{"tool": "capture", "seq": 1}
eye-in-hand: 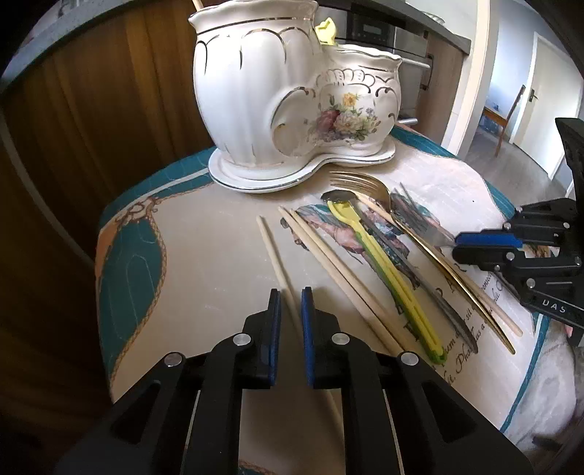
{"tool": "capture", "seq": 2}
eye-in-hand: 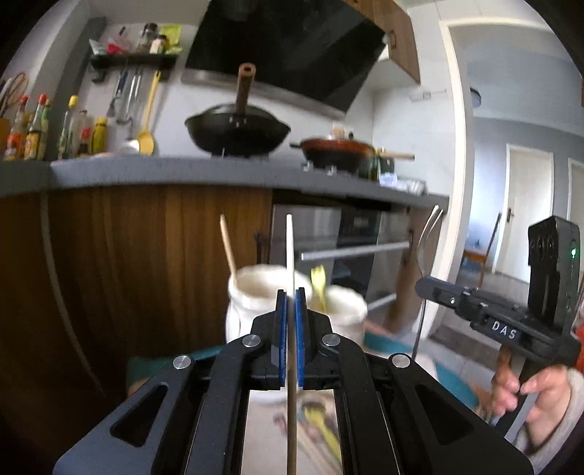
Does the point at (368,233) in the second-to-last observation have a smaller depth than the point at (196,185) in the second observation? yes
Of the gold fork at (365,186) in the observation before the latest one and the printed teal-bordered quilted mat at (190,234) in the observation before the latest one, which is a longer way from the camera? the gold fork
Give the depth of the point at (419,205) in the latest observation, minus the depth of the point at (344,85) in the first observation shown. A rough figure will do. 657 millimetres
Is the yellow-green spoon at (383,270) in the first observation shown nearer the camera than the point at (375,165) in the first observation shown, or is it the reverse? the yellow-green spoon at (383,270) in the first observation shown
